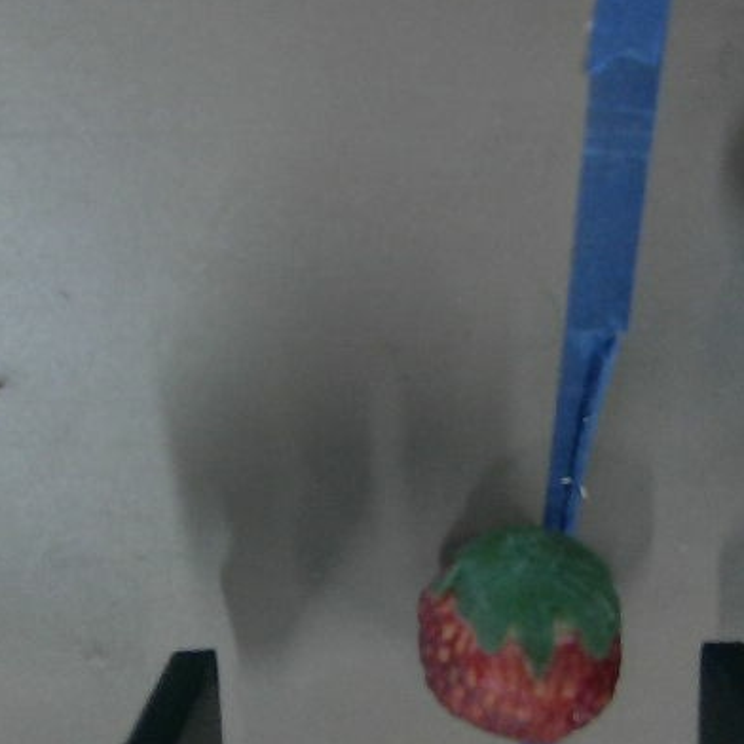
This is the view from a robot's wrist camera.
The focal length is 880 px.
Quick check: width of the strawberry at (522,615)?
3.0 centimeters
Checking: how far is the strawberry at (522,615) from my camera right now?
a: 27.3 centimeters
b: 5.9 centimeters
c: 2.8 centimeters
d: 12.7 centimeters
d
